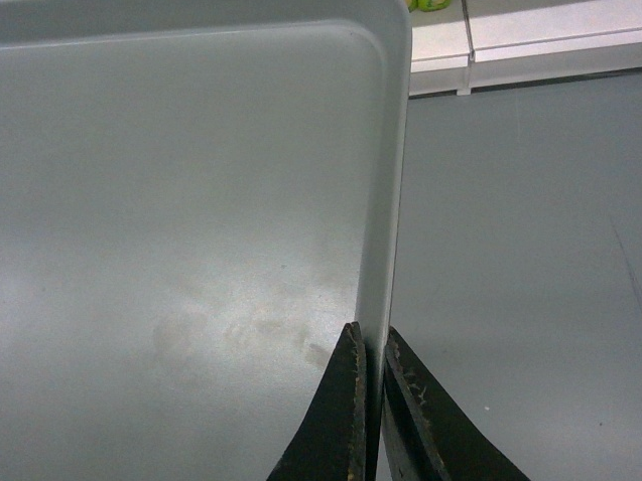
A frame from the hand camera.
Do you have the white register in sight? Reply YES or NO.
NO
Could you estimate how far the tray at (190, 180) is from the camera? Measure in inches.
Approximately 5.3 in
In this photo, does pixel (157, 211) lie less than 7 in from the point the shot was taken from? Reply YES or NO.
YES
